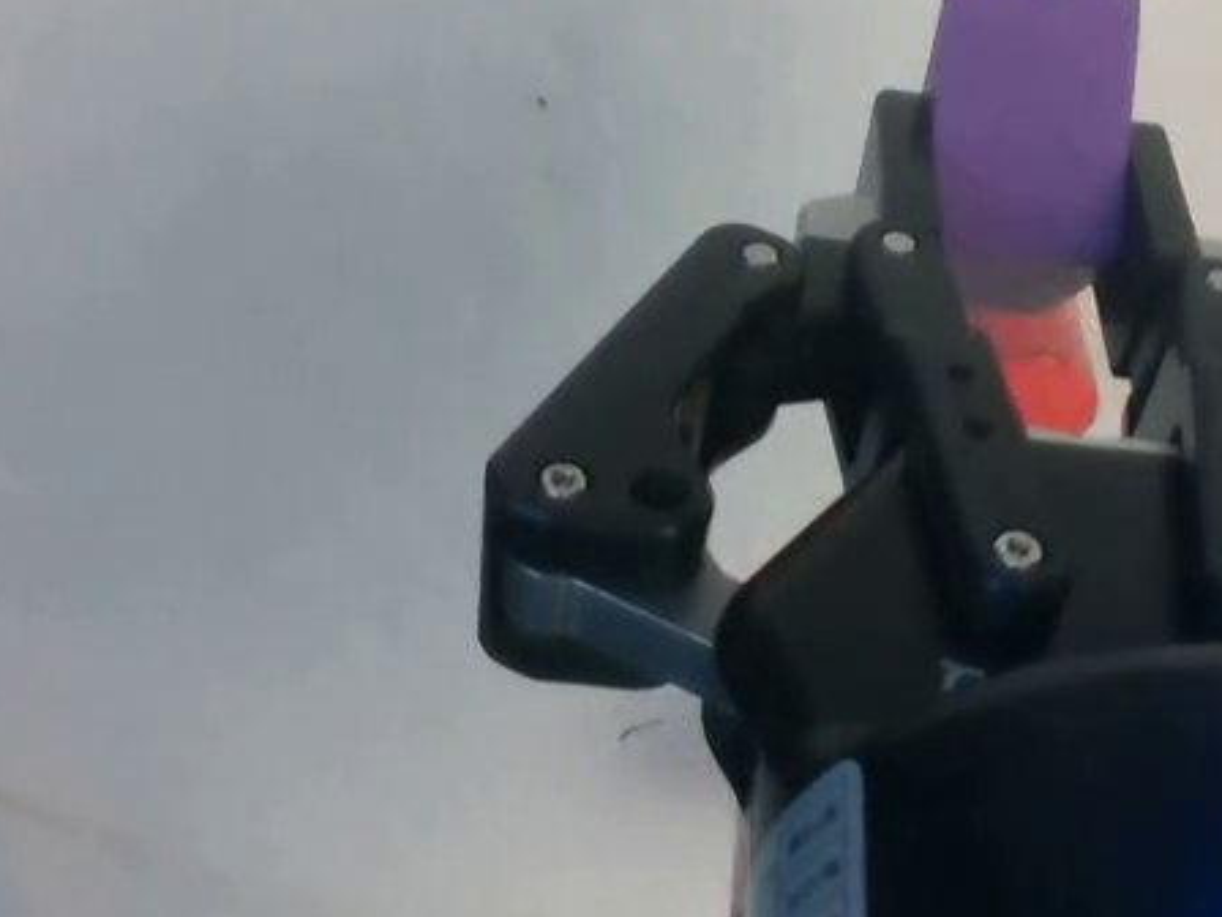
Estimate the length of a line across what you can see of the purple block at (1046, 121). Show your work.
Actual size ≈ 2.5 cm
Endpoints: (934, 114), (1130, 127)
Size in the image = √((1130 − 934)² + (127 − 114)²) = 196 px
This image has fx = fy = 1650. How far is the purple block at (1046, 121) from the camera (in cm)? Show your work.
Distance from the camera = focal length × actual size ÷ size in the image = 1650 × 2.5 ÷ 196 = 21.0 cm
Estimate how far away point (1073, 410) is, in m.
0.390
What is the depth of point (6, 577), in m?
0.506
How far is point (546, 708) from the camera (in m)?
0.536
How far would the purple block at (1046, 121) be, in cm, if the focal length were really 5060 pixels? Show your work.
Distance from the camera = focal length × actual size ÷ size in the image = 5060 × 2.5 ÷ 196 = 64.5 cm
